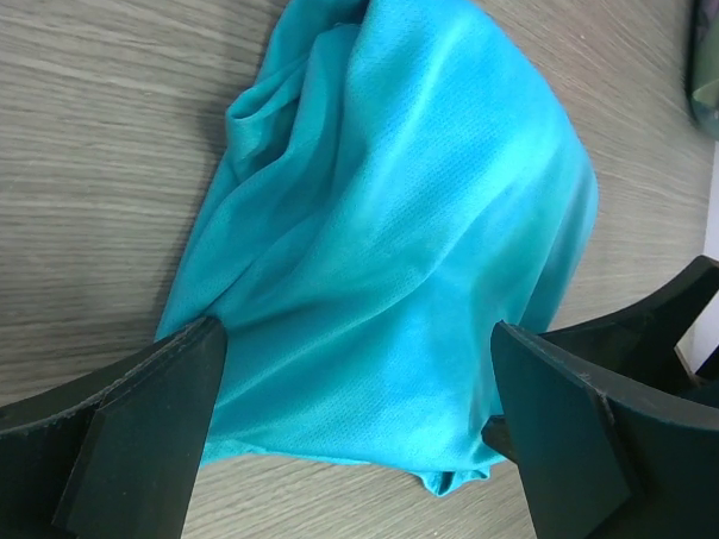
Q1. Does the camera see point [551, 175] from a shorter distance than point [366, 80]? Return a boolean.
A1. false

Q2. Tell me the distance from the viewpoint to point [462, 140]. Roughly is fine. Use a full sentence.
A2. The picture puts point [462, 140] at a depth of 17 cm.

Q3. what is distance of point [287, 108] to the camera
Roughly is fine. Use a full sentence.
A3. The camera is separated from point [287, 108] by 16 cm.

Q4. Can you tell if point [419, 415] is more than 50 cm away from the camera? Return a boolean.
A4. false

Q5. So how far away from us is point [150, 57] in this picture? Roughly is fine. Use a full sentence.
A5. The depth of point [150, 57] is 14 cm.

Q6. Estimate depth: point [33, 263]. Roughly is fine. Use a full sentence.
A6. The camera's distance to point [33, 263] comes out to 13 cm.

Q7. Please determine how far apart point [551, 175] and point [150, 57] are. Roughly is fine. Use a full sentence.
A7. The direct distance between point [551, 175] and point [150, 57] works out to 17 cm.

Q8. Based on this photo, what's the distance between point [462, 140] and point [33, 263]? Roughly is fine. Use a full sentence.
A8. The direct distance between point [462, 140] and point [33, 263] works out to 14 cm.

